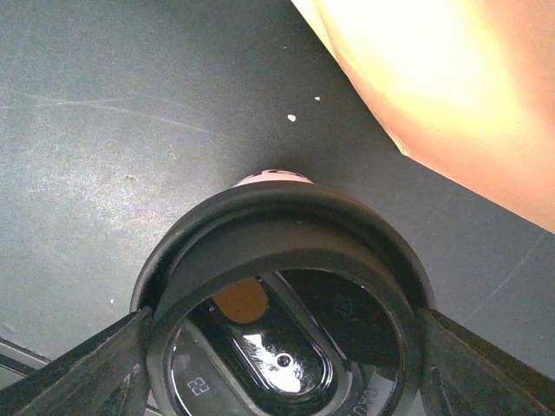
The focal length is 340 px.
- Which is more close to camera, point 131,165 or the round black plastic lid near 260,347?
= round black plastic lid near 260,347
- Range to point 186,368? In m, please.
= 0.090
- How far is point 145,137 from where the picture was taken? In m, please.
= 0.191
- Work out how far point 405,220 is from the camera's viewpoint. In m, please.
= 0.210
- Along the viewing direction, how far away is point 93,287? In m, please.
= 0.218
- So which is further, point 245,373 or point 176,142?
= point 176,142
- how far between point 245,373 and the round black plastic lid near 260,347
In m, please.
= 0.008
